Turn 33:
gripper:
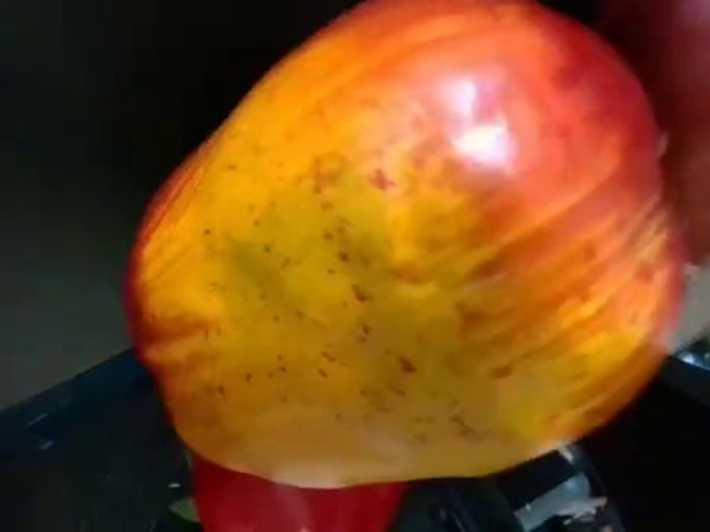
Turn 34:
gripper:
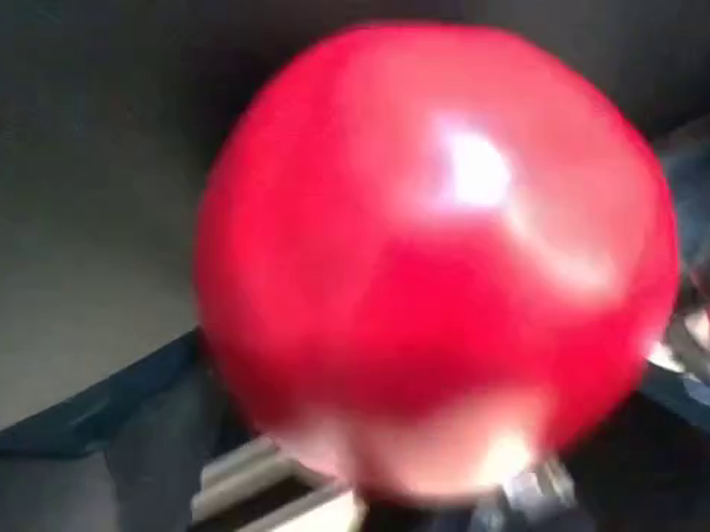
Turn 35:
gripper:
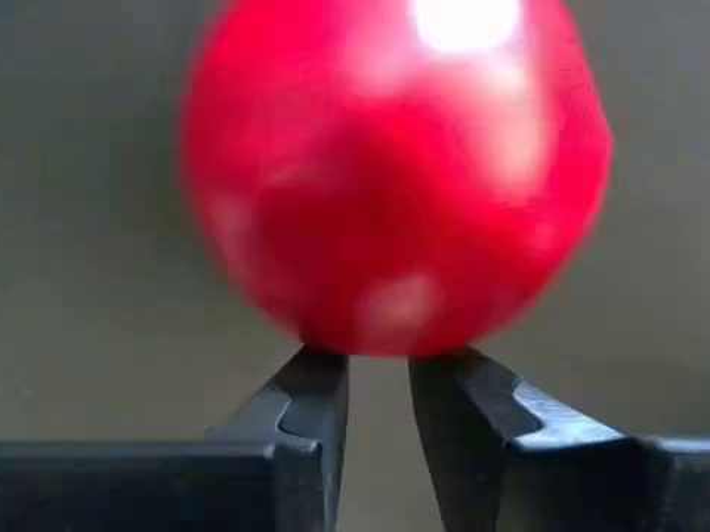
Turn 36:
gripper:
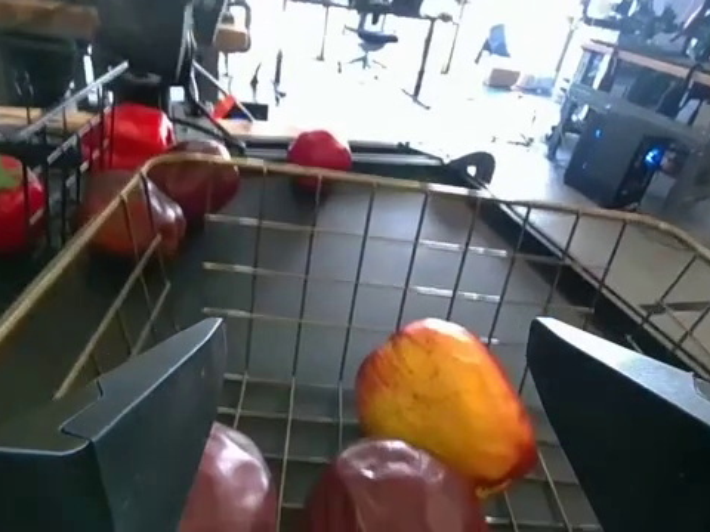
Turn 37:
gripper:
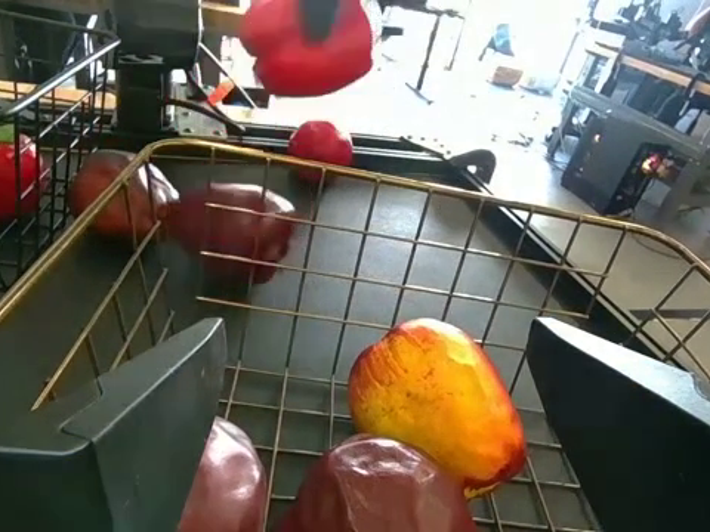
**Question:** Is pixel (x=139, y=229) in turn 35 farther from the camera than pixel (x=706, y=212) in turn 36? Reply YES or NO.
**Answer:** NO

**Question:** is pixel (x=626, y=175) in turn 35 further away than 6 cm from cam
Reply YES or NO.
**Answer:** YES

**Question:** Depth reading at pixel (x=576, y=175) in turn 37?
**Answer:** 320.8 cm

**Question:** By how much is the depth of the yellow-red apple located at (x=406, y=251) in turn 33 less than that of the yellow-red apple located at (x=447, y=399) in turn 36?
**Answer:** 15.6 cm

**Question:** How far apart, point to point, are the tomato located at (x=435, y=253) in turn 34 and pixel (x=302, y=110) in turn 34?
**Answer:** 2.9 cm

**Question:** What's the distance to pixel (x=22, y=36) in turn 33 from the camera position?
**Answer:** 8.2 cm

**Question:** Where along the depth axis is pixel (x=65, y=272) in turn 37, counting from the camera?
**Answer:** 33.7 cm

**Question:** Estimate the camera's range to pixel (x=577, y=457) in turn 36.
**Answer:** 9.1 cm

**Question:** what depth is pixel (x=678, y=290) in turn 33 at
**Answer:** 7.1 cm

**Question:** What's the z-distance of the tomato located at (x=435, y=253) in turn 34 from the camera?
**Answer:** 6.4 cm

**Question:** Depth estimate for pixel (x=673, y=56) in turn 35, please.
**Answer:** 12.2 cm

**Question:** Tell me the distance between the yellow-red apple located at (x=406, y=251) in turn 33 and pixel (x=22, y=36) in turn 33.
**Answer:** 7.9 cm

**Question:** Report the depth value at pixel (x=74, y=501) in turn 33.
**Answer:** 6.0 cm

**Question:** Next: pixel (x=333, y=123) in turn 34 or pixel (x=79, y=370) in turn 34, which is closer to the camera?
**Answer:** Pixel (x=333, y=123) in turn 34

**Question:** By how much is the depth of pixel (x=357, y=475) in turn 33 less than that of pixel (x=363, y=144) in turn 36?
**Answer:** 59.2 cm

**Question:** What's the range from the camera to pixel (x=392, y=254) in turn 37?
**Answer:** 47.0 cm

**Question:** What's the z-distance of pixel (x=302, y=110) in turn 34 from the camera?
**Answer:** 7.1 cm

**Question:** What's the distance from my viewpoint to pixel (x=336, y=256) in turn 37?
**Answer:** 44.4 cm

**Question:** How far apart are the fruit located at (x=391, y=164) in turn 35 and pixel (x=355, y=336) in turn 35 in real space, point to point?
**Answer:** 3.0 cm

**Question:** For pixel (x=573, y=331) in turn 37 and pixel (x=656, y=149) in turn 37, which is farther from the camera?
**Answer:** Pixel (x=656, y=149) in turn 37

